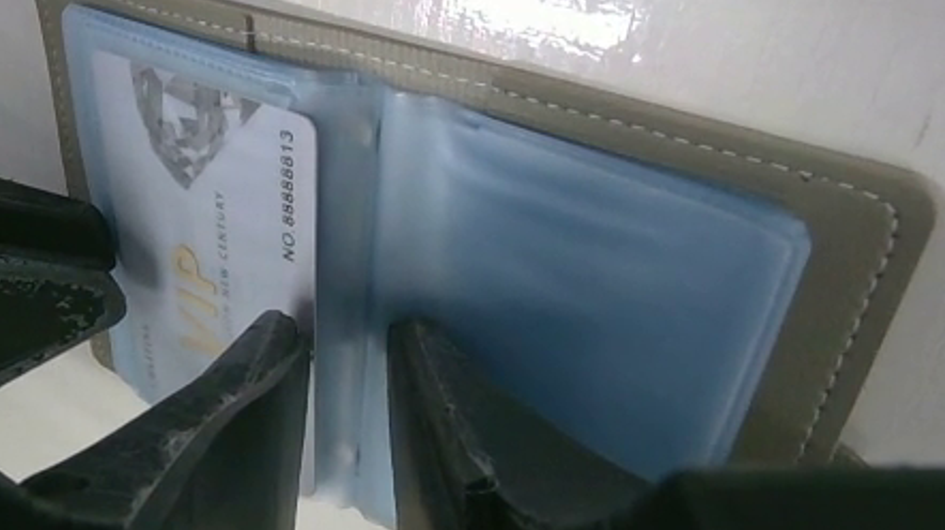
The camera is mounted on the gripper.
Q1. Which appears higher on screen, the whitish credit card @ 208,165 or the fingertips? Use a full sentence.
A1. The whitish credit card @ 208,165 is higher in the picture.

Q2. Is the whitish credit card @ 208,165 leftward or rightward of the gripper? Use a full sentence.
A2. With respect to the fingers, the whitish credit card @ 208,165 is located on the left.

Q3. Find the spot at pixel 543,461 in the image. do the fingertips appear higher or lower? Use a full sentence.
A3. In the image, the fingertips appear higher than the spot at pixel 543,461.

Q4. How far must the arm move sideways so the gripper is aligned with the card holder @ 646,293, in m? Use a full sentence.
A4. Lining my fingers up with the card holder @ 646,293 takes a sideways move of 0.042 m right.

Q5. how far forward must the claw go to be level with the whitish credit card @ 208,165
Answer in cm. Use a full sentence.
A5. Along the tool axis, the whitish credit card @ 208,165 sits beyond the tool tip by 2.6 cm.

